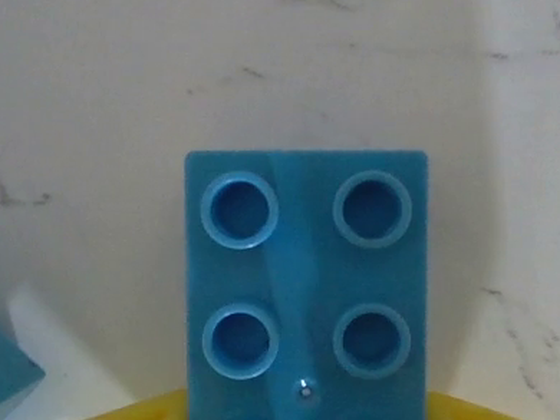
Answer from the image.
(1) What is the distance between the camera and pixel <539, 83>? Give it in millimetres. Just the number.
Solution: 90
(2) How far is pixel <386, 328> from me, looking through this camera? Give it in millimetres. Just the number.
Solution: 71
(3) Range to pixel <326, 215>? Give it in millimetres. Just the number.
Solution: 71
(4) Between pixel <109, 347> and pixel <224, 397>, which is at greater depth?
Solution: pixel <109, 347>
(5) How much distance separates the camera from pixel <372, 131>? Give it in millimetres. Just the number.
Solution: 91
